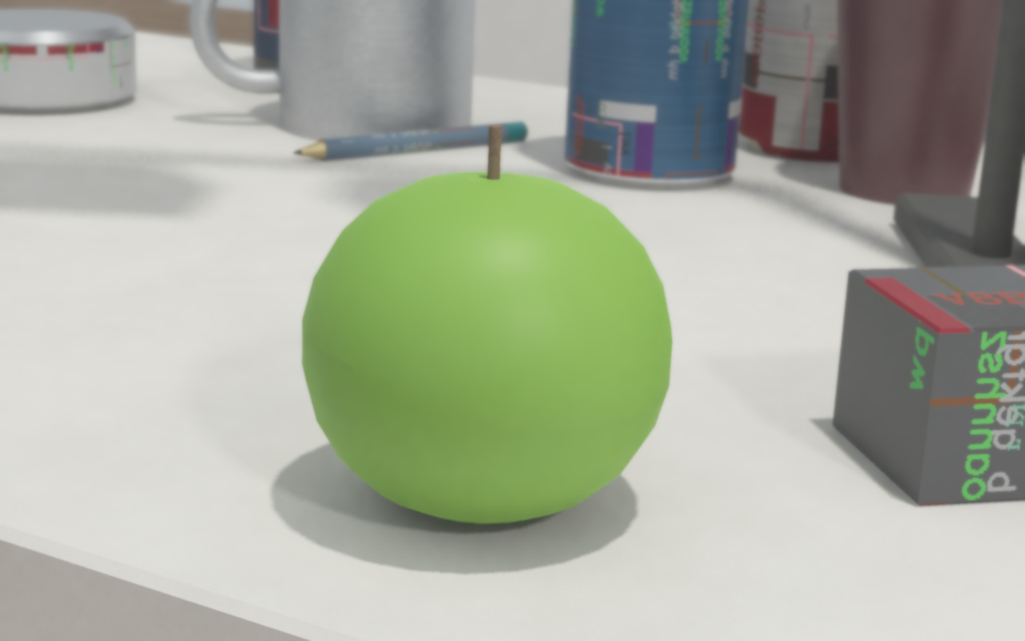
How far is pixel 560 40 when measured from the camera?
115.7cm

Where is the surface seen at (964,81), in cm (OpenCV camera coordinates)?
(16.0, -8.5, 59.4)

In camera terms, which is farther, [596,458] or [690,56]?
[690,56]

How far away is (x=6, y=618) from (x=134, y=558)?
3.5 centimetres

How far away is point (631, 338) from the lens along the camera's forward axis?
0.306 metres

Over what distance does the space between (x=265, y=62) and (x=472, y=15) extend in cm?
13.5

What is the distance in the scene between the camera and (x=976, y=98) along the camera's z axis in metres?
0.600

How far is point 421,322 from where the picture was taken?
0.297 m

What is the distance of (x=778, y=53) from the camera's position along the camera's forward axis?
67.0 centimetres

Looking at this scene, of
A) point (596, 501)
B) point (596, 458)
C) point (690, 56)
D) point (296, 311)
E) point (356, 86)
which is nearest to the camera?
point (596, 458)

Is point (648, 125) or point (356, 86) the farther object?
point (356, 86)

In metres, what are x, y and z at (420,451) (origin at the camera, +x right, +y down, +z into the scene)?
(-0.017, 0.024, 0.302)

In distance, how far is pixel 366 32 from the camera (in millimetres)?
663

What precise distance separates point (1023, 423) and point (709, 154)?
0.286 m

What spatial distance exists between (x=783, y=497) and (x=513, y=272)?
8.9cm

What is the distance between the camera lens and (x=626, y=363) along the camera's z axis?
1.002 ft

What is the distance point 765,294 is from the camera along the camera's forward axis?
19.46 inches

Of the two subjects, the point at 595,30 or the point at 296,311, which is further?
the point at 595,30

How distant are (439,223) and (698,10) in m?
0.318

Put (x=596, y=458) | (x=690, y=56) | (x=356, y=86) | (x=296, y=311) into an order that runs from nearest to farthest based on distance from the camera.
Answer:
(x=596, y=458) < (x=296, y=311) < (x=690, y=56) < (x=356, y=86)

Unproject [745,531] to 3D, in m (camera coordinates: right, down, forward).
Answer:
(0.046, 0.042, 0.332)

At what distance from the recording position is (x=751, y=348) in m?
0.445

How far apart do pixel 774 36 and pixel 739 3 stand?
0.210 ft
